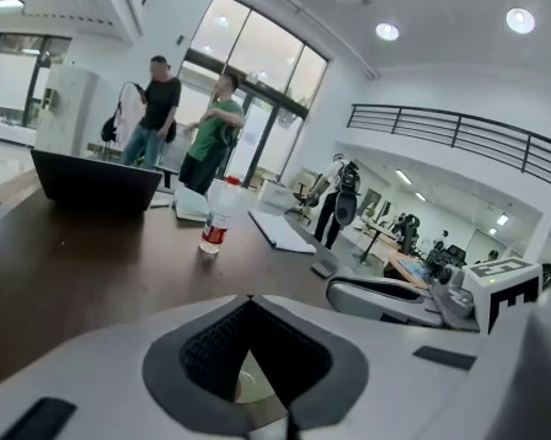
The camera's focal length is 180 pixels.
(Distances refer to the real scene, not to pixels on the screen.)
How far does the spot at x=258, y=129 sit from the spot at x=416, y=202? about 488.0 centimetres
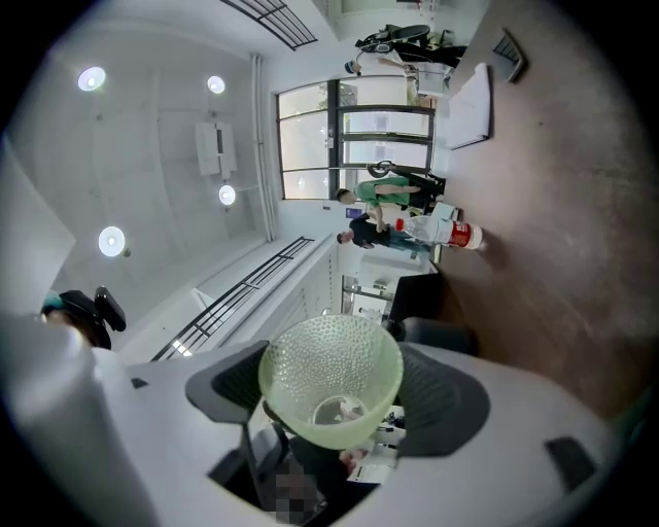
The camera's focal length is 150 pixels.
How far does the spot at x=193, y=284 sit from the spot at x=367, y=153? about 560.1 centimetres
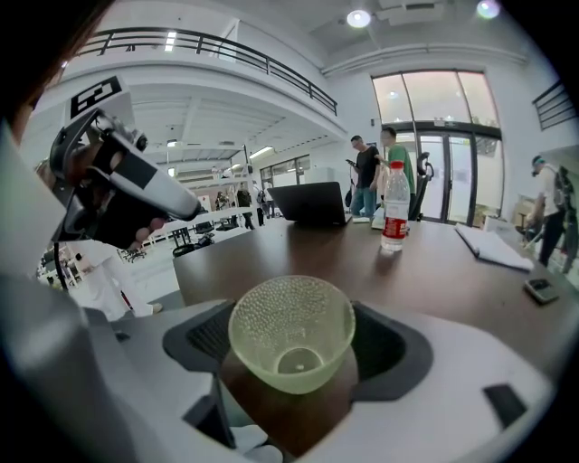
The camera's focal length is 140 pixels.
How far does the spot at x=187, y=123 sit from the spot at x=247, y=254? about 283.4 centimetres
